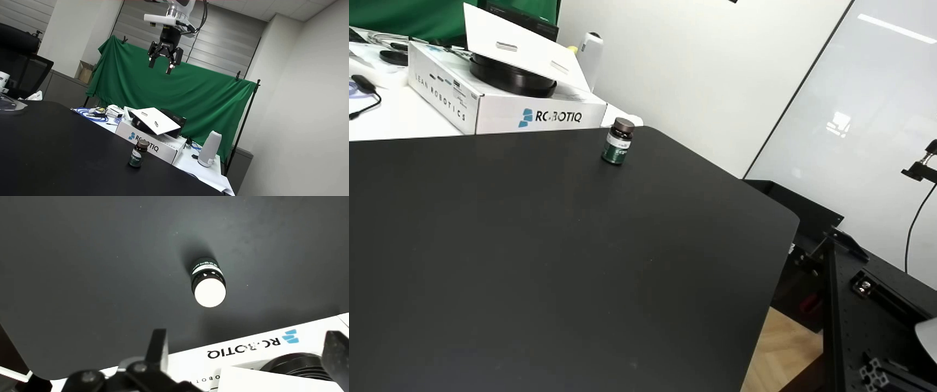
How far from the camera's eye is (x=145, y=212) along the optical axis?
562 mm

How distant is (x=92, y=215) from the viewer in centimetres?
56.6

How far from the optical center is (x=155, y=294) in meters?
0.63

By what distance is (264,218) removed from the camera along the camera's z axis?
0.56 meters

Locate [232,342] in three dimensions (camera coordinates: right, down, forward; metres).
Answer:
(0.139, 0.114, 0.676)

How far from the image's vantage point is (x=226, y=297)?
2.070 ft

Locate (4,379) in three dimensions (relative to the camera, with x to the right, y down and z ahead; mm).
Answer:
(-665, 337, 1167)

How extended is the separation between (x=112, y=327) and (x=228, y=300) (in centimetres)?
26.9

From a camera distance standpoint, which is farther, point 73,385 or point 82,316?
point 82,316

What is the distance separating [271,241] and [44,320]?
518 millimetres

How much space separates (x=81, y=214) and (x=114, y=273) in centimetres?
12.6

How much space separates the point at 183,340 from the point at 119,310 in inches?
6.41

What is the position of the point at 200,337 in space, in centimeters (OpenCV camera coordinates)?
(6.3, 10.3, 67.5)

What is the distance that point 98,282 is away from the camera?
62.1 cm

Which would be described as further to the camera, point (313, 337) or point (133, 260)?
point (313, 337)

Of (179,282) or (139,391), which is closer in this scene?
(139,391)

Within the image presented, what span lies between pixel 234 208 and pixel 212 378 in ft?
1.36

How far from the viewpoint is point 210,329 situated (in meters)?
0.67

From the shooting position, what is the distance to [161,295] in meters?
0.63

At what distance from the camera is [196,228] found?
0.57 meters

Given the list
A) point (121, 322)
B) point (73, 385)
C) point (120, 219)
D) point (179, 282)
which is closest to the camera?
point (73, 385)

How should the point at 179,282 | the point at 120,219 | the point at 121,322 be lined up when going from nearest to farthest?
the point at 120,219 → the point at 179,282 → the point at 121,322

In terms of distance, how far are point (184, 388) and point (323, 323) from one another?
2.173 ft
